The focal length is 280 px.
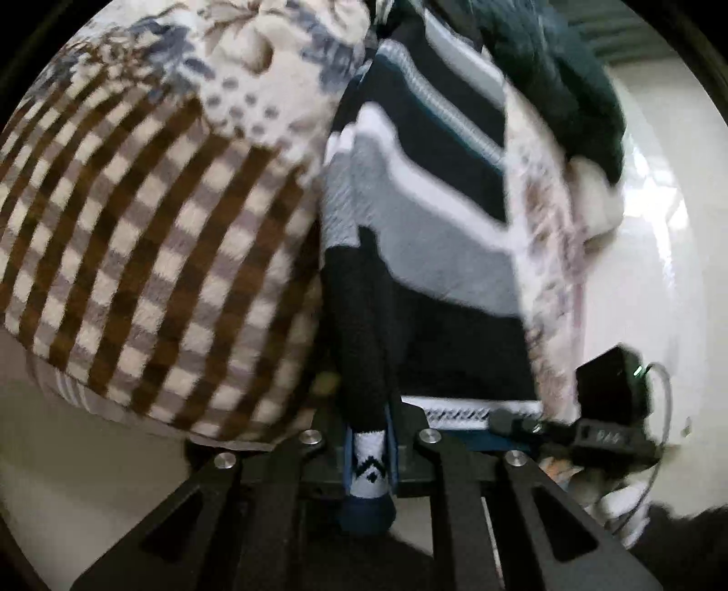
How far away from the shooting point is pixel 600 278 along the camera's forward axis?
620mm

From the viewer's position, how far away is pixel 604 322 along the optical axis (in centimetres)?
58.2

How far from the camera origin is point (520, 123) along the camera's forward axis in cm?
38.3

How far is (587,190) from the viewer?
552mm

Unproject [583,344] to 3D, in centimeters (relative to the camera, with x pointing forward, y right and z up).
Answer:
(59.8, 60.5, -10.1)

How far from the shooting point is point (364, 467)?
80 mm

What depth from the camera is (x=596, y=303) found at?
2.005 ft

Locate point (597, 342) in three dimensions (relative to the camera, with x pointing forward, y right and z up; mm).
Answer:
(581, 650, -94)

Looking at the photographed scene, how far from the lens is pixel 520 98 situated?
41.7 cm

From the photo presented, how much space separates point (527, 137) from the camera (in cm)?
39.6

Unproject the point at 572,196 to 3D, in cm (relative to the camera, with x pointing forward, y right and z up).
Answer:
(57.6, 57.5, 31.2)

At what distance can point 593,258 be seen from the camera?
25.35 inches
